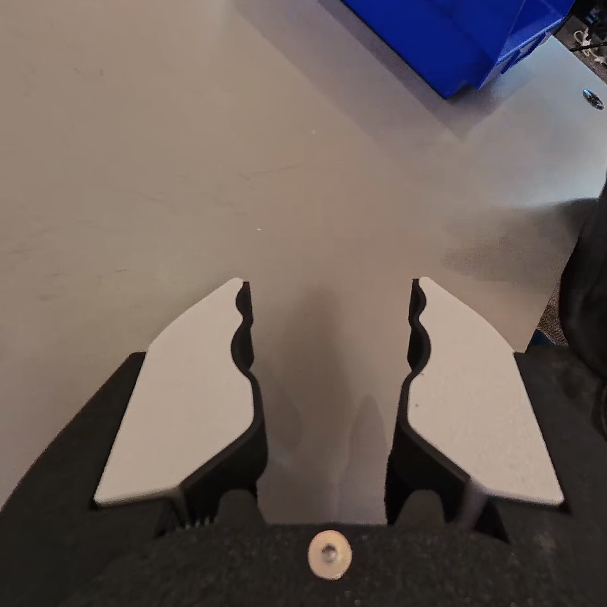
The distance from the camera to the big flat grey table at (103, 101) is 8.6 inches.
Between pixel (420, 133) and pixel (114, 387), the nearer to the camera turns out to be pixel (114, 387).
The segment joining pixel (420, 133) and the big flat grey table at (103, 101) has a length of 9.1 inches.
